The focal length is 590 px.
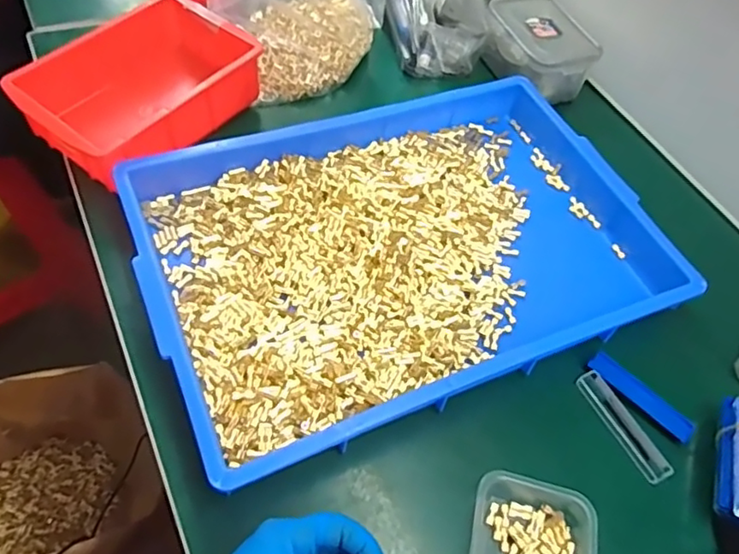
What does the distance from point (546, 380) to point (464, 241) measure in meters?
0.141

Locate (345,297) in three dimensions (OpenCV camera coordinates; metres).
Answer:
(-0.020, 0.017, 0.491)

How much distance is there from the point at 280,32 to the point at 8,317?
890 millimetres

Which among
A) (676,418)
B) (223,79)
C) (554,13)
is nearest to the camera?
(676,418)

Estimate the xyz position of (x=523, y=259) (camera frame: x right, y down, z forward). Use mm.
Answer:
(141, -16, 543)

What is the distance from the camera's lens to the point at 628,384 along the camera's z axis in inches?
18.94

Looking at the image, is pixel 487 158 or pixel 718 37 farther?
pixel 718 37

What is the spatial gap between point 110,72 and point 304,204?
251 mm

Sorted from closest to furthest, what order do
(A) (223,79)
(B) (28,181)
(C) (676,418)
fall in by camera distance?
(C) (676,418) < (A) (223,79) < (B) (28,181)

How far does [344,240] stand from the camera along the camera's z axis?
525 millimetres

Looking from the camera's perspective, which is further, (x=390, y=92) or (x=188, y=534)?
(x=390, y=92)

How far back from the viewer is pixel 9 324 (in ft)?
3.902

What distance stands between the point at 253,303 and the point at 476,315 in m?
0.185

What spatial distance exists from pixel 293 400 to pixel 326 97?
366 millimetres

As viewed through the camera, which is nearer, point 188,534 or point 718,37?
point 188,534

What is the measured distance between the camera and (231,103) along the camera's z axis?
22.77 inches

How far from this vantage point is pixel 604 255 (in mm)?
558

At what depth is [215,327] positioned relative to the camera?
1.495ft

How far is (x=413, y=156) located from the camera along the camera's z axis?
59.4 cm

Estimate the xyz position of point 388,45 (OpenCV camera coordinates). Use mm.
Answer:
(23, -282, 725)

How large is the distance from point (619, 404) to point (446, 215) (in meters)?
0.216

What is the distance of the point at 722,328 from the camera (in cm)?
51.3

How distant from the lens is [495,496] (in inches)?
16.58
